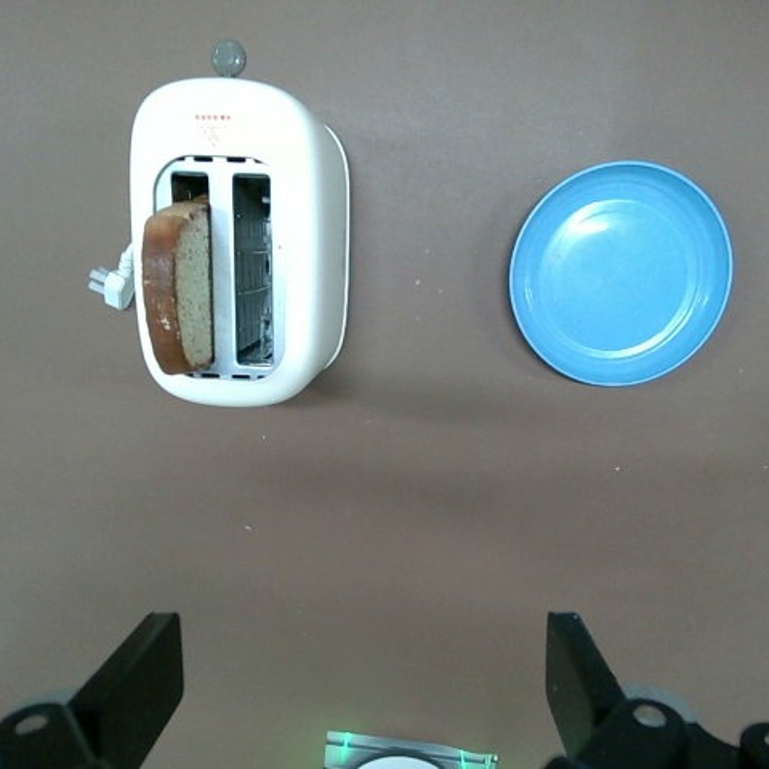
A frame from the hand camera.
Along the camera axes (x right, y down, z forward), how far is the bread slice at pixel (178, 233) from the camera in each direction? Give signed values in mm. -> (-133, -93, 362)
